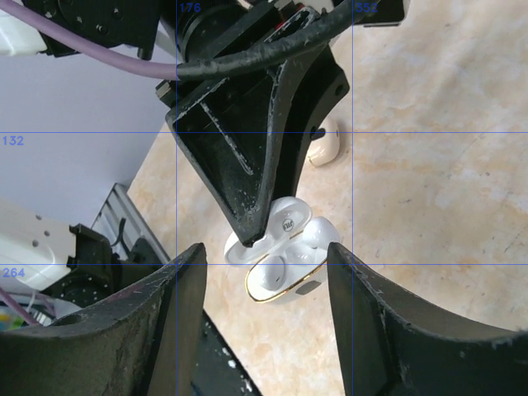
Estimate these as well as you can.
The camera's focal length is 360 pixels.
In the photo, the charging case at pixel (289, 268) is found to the right of the gripper.
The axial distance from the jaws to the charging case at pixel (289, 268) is 0.4 inches.
